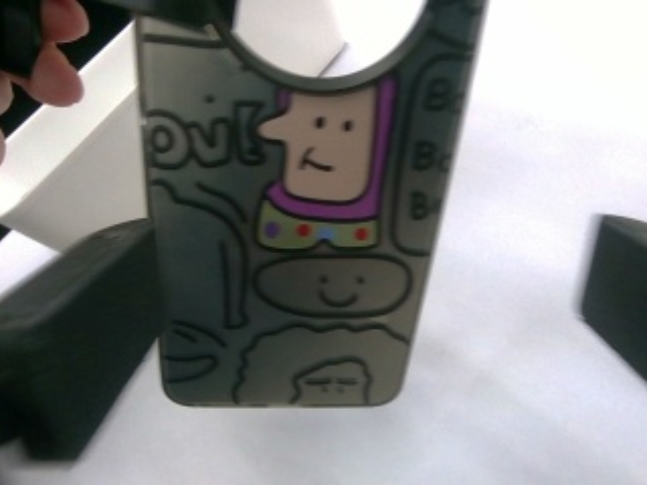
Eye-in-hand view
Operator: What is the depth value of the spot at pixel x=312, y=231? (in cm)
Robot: The depth is 11.9 cm.
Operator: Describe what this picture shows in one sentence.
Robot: A dark, see-through phone case printed with cartoon drawings, including a colored figure in a purple hood, is in front of a white surface, with dark gripper jaws at the sides and some fingertips at the upper left.
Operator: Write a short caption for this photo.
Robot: A phone case with cartoon doodles seen between a gripper's dark jaws.
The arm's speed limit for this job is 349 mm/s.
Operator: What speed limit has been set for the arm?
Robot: 349 mm/s
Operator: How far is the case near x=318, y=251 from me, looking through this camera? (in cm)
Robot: 12.1 cm.
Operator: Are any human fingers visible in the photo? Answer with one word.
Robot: Yes
